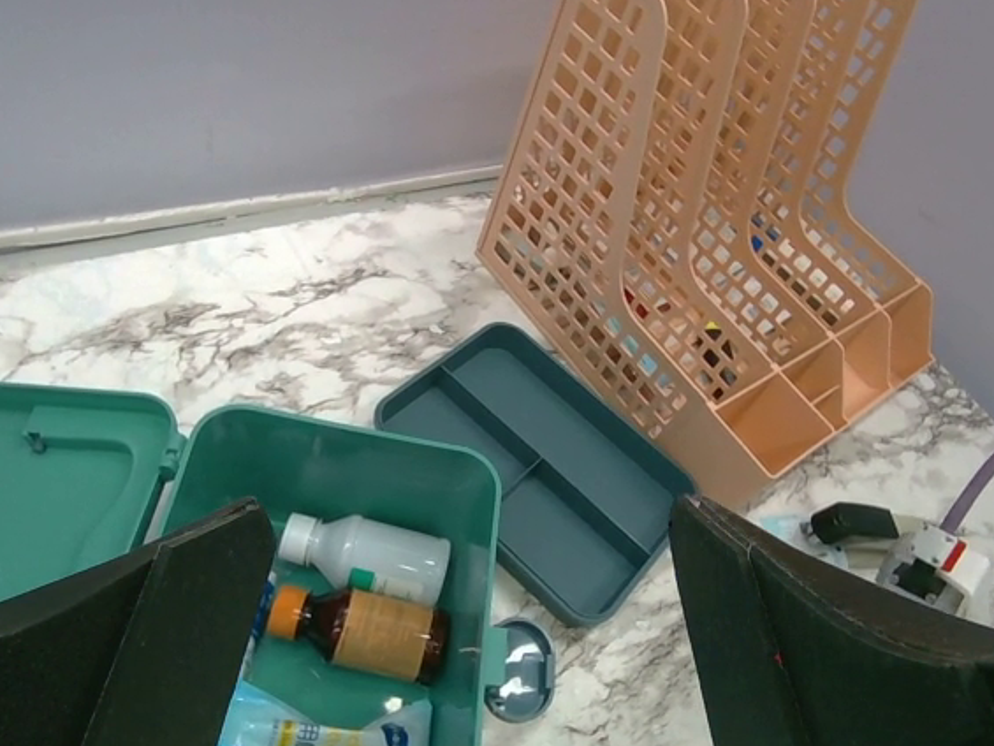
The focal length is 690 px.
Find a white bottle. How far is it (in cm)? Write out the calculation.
Location: (361, 553)
Opposite edges: (355, 586), (371, 521)
Size in the image = √((371 - 355)² + (586 - 521)²) = 67 px
True size ≈ 3.9 cm
Depth = focal length · true size / size in the image = 690 · 3.9 / 67 = 40.2 cm
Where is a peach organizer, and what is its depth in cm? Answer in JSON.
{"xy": [674, 233], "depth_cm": 56.0}
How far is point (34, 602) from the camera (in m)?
0.088
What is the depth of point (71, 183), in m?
0.506
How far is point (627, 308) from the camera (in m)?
0.512
